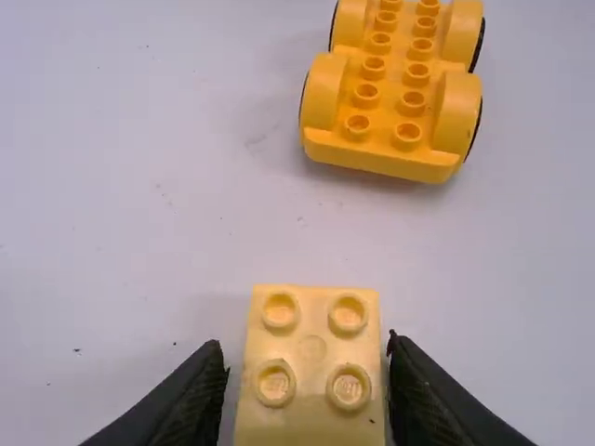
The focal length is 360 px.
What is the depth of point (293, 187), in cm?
13.5
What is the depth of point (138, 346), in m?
0.106
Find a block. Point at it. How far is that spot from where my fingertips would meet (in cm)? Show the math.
Where the fingertips would meet: pixel (307, 358), depth ~ 9.5 cm
Block: pixel (312, 390), depth ~ 8.1 cm
Forward = object depth - fingertip depth = 8.1 - 9.5 = -1.4 cm
Right of the fingertips ~ 0.1 cm
Down from the fingertips ~ 0.2 cm
Total distance = sqrt(forward**2 + right**2 + down**2) = sqrt((-1.4)**2 + 0.1**2 + 0.2**2) = 1.4 cm
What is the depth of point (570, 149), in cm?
14.4
